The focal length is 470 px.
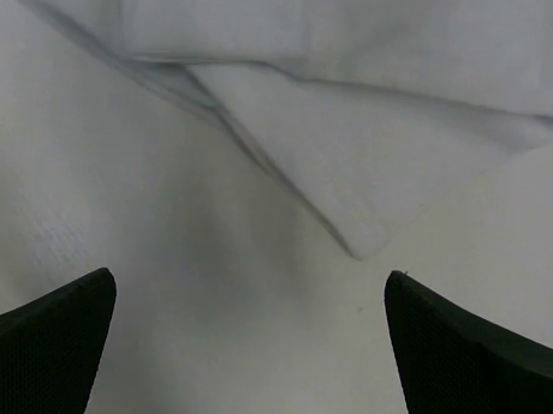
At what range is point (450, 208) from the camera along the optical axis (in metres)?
0.266

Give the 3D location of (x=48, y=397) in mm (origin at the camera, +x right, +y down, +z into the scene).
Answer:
(-50, 42, 101)

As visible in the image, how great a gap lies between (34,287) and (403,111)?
19.4 centimetres

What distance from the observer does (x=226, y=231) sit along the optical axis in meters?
0.231

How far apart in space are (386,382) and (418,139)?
0.544 feet

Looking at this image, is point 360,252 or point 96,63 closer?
point 96,63

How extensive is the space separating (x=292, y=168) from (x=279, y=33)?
6.6cm

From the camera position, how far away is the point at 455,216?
270mm

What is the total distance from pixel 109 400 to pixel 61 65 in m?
0.176

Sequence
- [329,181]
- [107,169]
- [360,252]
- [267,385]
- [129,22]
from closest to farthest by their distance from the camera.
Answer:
[129,22], [107,169], [329,181], [360,252], [267,385]

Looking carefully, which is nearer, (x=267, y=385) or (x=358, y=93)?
(x=358, y=93)

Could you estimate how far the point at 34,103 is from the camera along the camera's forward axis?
0.605 feet

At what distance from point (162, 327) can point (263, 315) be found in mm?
54

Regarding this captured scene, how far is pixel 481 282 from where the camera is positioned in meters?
0.298

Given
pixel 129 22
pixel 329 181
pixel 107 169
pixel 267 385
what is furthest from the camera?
pixel 267 385

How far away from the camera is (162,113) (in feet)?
0.658

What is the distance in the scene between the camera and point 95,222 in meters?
0.211

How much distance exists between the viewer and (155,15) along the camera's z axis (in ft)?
0.549

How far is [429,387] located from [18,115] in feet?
0.577

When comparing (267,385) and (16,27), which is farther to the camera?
(267,385)

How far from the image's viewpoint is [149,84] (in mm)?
194

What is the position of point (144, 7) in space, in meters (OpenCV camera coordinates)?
(-0.046, -0.070, 0.167)

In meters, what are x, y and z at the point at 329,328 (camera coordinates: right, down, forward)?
(0.031, 0.071, 0.276)
